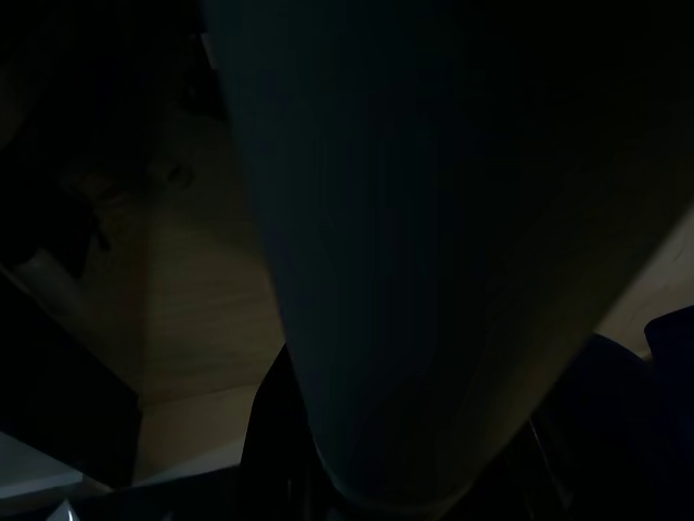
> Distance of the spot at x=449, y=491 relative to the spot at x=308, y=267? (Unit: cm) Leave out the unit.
4.2
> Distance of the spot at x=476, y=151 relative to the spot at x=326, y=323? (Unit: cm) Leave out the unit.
3.2
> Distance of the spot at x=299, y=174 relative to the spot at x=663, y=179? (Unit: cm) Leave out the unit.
4.2
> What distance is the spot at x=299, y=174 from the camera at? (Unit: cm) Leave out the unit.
5.8
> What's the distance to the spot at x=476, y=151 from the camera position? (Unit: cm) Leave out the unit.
5.1
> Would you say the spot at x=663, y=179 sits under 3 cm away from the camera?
No.
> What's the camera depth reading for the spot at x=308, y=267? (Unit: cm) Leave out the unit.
6.3
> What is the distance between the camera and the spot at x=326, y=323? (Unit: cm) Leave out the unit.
6.5
